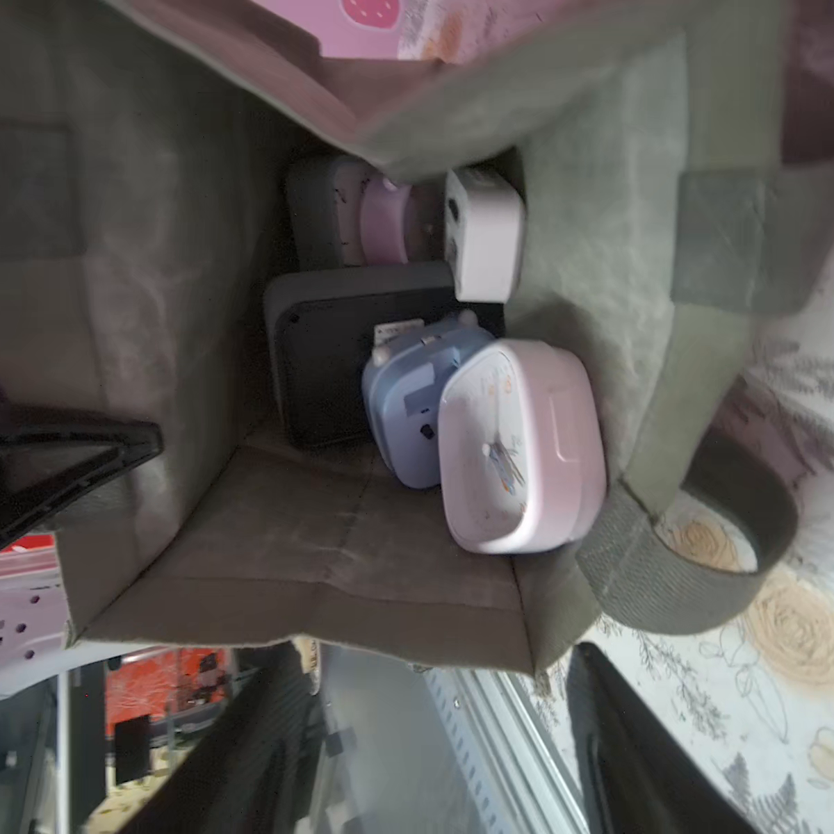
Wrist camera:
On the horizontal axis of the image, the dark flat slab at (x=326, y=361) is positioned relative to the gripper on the left.
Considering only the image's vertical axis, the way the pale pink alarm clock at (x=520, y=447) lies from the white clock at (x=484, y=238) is down.
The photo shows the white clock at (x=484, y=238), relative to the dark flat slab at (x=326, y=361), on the right.
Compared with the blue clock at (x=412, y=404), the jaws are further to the right in the image.
